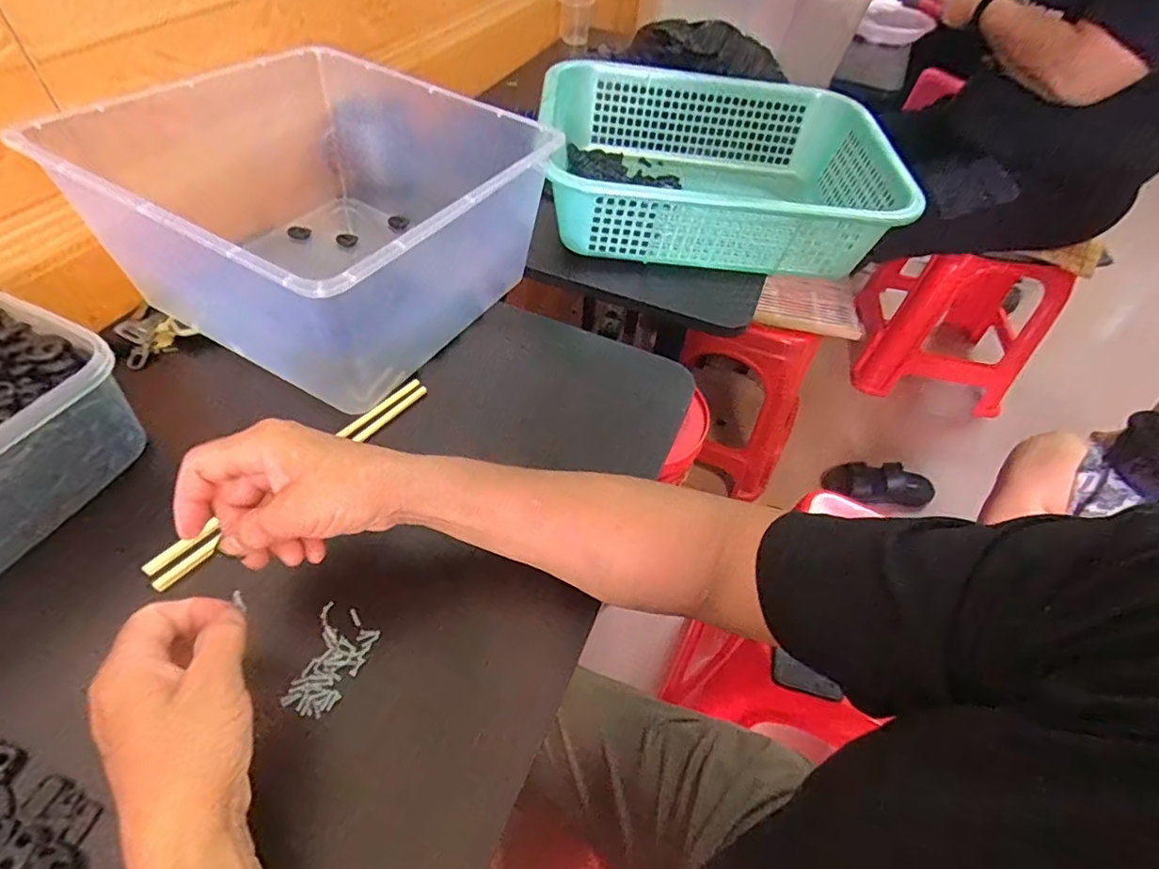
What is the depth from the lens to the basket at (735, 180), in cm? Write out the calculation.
Opposite edges: (551, 155), (924, 202)
Real span across the view ~ 42.6 cm
Span in pixels = sqrt((924 - 551)**2 + (202 - 155)**2) = 376 px
Focal length ~ 570 px
Distance from the camera = focal length * real span / span in pixels = 570 * 42.6 / 376 = 64.6 cm
